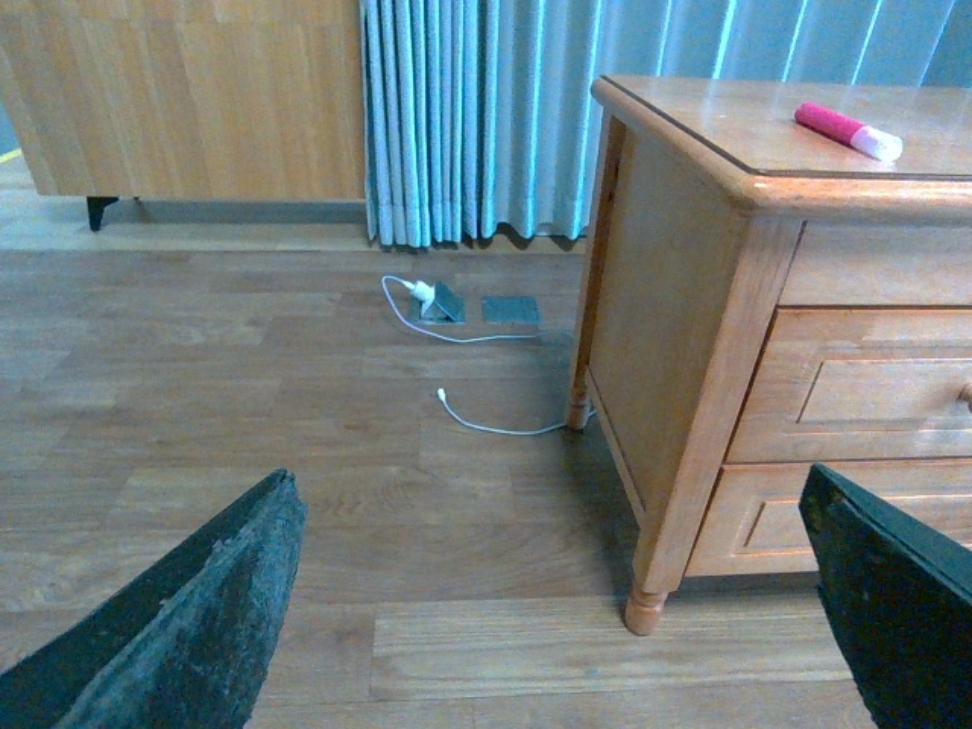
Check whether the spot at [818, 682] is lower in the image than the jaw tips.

Yes

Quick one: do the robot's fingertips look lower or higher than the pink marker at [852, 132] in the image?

Lower

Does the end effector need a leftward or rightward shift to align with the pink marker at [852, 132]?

Right

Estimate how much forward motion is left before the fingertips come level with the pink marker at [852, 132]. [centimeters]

About 37 cm

